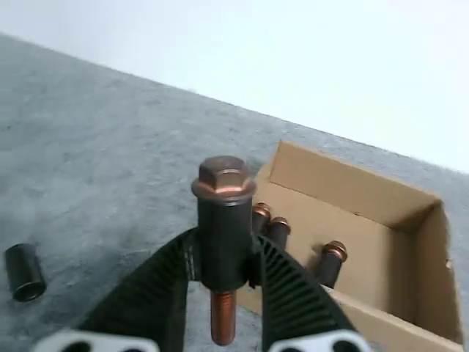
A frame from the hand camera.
Can u tell how long the loose black sleeve is
(Unit: centimeters) Roughly is fine.
Answer: 4 cm
Give me the direct distance from the loose black sleeve at column 21, row 273 to the cardboard box at column 352, row 182. (Unit: centimeters) Roughly is fine.
Answer: 27 cm
Which is farther away in this picture, the loose black sleeve or the cardboard box?
Answer: the cardboard box
